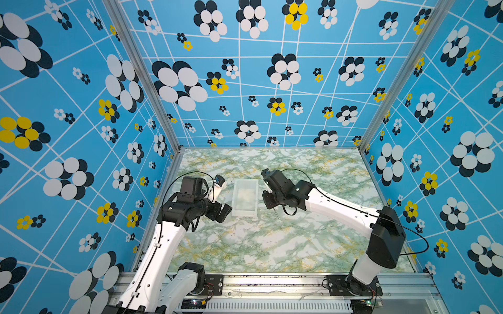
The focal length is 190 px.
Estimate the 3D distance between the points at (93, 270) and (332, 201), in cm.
80.8
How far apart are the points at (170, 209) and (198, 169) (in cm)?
64.3
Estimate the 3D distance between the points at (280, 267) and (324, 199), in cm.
42.9
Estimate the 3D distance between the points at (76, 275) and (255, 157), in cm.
88.5
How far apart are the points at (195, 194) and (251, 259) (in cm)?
42.1
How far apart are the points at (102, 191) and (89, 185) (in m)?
0.049
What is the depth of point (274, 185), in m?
0.638
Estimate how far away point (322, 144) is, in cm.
125.5
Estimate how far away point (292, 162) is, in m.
1.152
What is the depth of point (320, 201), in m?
0.536
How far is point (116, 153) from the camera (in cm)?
74.5
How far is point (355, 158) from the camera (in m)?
1.166
